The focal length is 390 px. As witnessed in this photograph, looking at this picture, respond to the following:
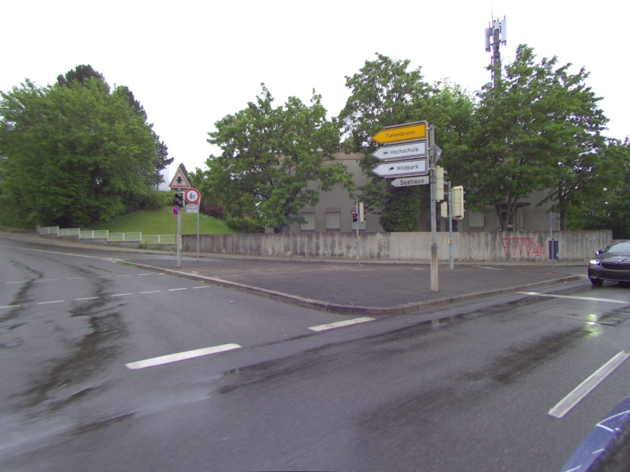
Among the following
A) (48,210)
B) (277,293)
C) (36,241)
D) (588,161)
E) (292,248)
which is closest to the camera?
(277,293)

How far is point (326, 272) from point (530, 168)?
18017 mm

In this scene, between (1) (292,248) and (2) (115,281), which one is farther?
(1) (292,248)

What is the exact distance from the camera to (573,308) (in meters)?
8.46

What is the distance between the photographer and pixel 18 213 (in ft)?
140

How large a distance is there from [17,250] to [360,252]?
21.4 m

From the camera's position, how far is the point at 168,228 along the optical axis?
138 ft

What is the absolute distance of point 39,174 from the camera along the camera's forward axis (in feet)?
114

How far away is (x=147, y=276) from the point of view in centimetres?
1292

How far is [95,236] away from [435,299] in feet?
101

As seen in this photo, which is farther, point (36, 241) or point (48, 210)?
point (48, 210)

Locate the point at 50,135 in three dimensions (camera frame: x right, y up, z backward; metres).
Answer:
(-23.39, 8.52, -33.32)

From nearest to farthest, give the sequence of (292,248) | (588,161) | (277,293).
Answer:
(277,293) < (292,248) < (588,161)

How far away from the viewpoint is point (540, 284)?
1249 centimetres

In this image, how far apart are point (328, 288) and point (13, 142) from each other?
41007 mm

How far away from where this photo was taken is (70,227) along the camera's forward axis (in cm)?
3993

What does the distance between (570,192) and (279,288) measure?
1082 inches

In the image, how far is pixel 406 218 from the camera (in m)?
26.7

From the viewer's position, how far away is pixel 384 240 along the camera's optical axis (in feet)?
84.1

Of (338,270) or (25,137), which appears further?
(25,137)

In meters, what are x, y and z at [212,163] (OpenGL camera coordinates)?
(-7.81, 5.34, -29.23)

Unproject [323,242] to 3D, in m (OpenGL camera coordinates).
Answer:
(0.50, -0.38, -25.60)

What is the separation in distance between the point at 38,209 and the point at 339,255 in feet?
101
